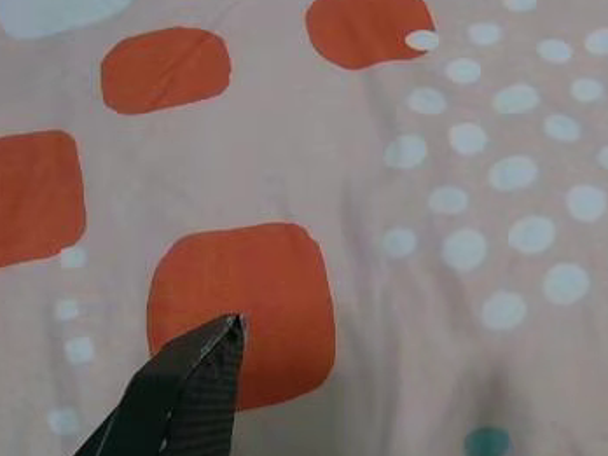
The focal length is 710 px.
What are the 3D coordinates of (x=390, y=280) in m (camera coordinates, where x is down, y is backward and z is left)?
(0.016, -0.214, -0.027)

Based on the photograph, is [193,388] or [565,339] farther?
[565,339]

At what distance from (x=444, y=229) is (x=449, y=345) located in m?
0.036

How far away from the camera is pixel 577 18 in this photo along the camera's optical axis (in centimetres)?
24.5

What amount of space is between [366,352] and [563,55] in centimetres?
12.4

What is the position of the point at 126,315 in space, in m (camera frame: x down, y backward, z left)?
(0.026, -0.215, 0.051)

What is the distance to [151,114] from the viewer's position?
0.242 metres

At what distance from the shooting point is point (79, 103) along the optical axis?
9.79 inches

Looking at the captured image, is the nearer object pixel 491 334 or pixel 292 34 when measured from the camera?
pixel 491 334

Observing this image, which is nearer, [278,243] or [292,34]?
[278,243]

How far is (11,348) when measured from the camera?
0.214 metres

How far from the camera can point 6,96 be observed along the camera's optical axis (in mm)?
255

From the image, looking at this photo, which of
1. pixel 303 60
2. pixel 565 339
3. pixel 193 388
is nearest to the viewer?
pixel 193 388

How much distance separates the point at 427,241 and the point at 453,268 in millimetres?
12

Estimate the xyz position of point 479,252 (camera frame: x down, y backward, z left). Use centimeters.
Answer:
(0.7, -21.4, -5.5)

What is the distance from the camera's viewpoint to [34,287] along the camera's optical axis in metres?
0.220

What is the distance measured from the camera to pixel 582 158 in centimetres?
22.0

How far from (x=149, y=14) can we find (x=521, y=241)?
0.156 m

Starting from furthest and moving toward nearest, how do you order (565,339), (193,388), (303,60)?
(303,60) > (565,339) > (193,388)

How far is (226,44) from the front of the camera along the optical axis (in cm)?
25.2

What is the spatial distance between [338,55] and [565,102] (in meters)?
0.079

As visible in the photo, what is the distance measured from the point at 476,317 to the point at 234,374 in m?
0.120

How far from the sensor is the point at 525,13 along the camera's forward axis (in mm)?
248
